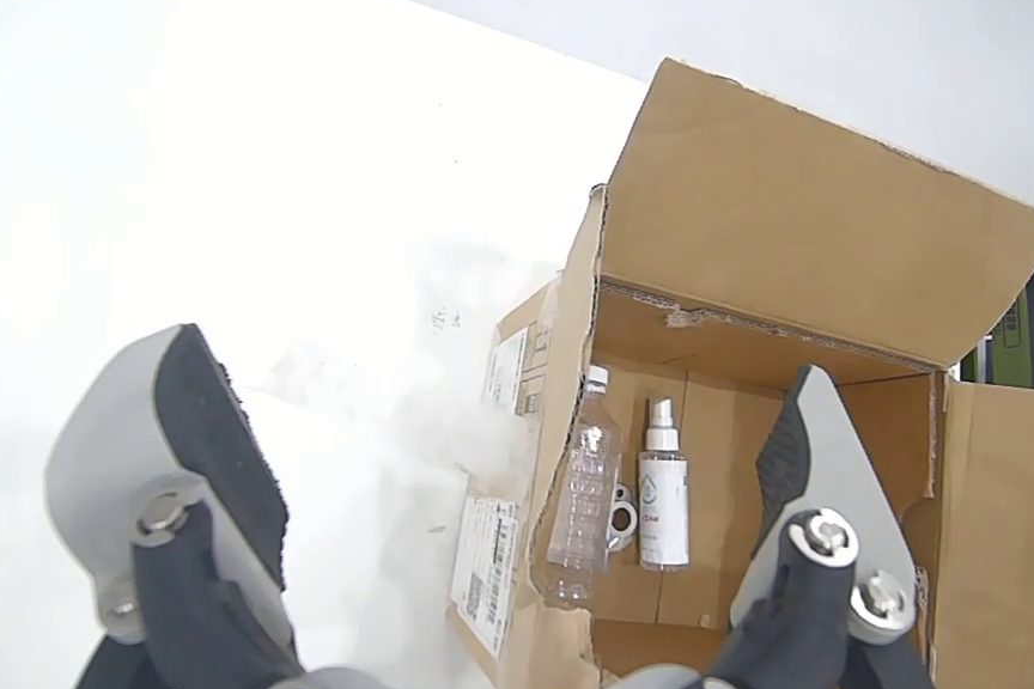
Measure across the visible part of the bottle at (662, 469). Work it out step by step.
Physical size ≈ 13.5 cm
Endpoints: (661, 400), (664, 569)
Size in pixels = √((664 − 661)² + (569 − 400)²) = 169 px
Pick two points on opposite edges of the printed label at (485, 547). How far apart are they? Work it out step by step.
Physical size ≈ 8.3 cm
Endpoints: (477, 636), (490, 499)
Size in pixels = √((490 − 477)² + (636 − 499)²) = 138 px
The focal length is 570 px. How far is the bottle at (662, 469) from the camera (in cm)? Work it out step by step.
Distance = focal length × physical size ÷ size in pixels = 570 × 13.5 ÷ 169 = 45.5 cm
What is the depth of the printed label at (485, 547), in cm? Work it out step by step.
Distance = focal length × physical size ÷ size in pixels = 570 × 8.3 ÷ 138 = 34.3 cm
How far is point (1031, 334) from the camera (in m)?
0.946
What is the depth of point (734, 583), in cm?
50.2
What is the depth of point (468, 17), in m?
1.208
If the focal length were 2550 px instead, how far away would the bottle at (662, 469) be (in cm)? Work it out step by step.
Distance = focal length × physical size ÷ size in pixels = 2550 × 13.5 ÷ 169 = 203.7 cm
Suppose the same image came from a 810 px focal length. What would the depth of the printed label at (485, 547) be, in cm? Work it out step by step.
Distance = focal length × physical size ÷ size in pixels = 810 × 8.3 ÷ 138 = 48.7 cm
